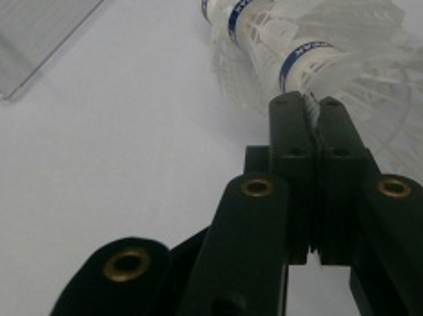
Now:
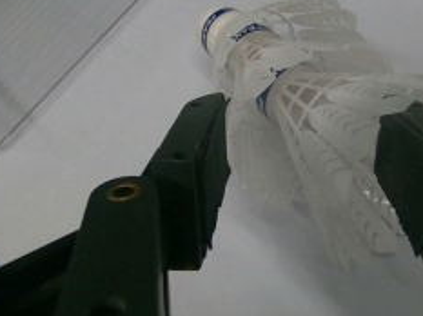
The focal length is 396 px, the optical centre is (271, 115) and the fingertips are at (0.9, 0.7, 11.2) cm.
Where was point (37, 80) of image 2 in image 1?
[43, 38]
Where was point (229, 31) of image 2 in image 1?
[227, 3]
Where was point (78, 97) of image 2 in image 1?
[84, 53]
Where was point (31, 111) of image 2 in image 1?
[39, 66]
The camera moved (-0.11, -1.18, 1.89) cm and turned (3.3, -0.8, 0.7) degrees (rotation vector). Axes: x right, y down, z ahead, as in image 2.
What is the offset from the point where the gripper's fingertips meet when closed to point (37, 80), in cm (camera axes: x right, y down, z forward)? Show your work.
Match in image 1: (43, 38)
Lens distortion: small
Corrected for the turn = (43, 38) rotated by (-3.3, 0.8, -0.7) degrees = (52, 65)
Parallax in x = 52 - 37 = 15 px
Pixels from centre = 52 - 271 = -219 px
Depth = (focal length · move right - pixels from centre · move ahead) / parallax = (396 · (-0.11) - (-219) · 1.89) / 15 = (-43.56 - (-413.91)) / 15 = 370.35 / 15 = 24.7 cm
Right of the camera = (x - centre x) · depth / focal length = (37 - 271) · 24.7 / 396 = -14.6 cm
Down from the camera = (y - centre y) · depth / focal length = (80 - 115) · 24.7 / 396 = -2.2 cm
From the fingertips = (right, down, depth) - fingertips = (-14.6, -2.2, 24.7) - (0.9, 0.7, 11.2) = (-15.5, -2.9, 13.5) cm
Between the fingers? no
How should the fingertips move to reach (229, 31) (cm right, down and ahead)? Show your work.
Match in image 1: (227, 3)
Lens distortion: small
Corrected for the turn = (227, 3) rotated by (-3.3, 0.8, -0.7) degrees = (232, 28)
Parallax in x = 232 - 229 = 3 px, too small to triangulate
Depth by eye ≈ 16.7 cm
Right of the camera = (x - centre x) · depth / focal length = (229 - 271) · 16.7 / 396 = -1.8 cm
Down from the camera = (y - centre y) · depth / focal length = (31 - 115) · 16.7 / 396 = -3.5 cm
From the fingertips = (right, down, depth) - fingertips = (-1.8, -3.5, 16.7) - (0.9, 0.7, 11.2) = (-2.7, -4.2, 5.5) cm
Between the fingers? no
